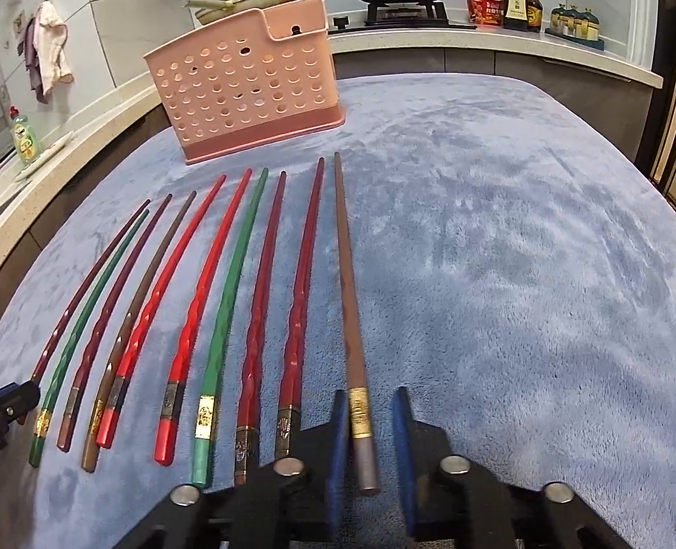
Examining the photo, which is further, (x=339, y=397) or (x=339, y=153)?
(x=339, y=153)

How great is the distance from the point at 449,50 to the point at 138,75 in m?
0.837

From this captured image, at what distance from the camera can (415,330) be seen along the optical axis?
0.138 meters

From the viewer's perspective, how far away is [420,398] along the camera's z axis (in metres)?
0.117

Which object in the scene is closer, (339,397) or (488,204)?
(339,397)

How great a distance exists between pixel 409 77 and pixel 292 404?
49.2 centimetres

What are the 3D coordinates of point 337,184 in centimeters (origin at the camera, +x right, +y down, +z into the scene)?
(-0.1, -6.3, 23.2)

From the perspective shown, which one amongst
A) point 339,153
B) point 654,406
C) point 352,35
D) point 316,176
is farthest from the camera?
point 352,35

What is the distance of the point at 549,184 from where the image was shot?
19.8cm

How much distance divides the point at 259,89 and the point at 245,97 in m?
0.015

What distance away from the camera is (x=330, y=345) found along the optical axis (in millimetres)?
142

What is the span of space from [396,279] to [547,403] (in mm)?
88

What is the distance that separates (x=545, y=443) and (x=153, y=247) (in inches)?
10.73

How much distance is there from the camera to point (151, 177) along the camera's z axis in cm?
35.6

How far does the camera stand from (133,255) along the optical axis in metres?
0.233

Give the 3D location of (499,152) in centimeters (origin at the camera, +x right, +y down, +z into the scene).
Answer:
(12.4, -10.1, 23.6)

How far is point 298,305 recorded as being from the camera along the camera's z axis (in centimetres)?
15.8

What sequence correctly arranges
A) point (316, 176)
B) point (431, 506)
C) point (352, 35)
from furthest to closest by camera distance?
1. point (352, 35)
2. point (316, 176)
3. point (431, 506)

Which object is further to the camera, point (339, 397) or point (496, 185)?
point (496, 185)

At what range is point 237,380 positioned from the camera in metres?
0.140

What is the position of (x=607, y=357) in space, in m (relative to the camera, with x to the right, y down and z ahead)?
(0.113, 0.032, 0.107)

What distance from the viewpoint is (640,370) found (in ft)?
0.321

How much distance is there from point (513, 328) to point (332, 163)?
187mm
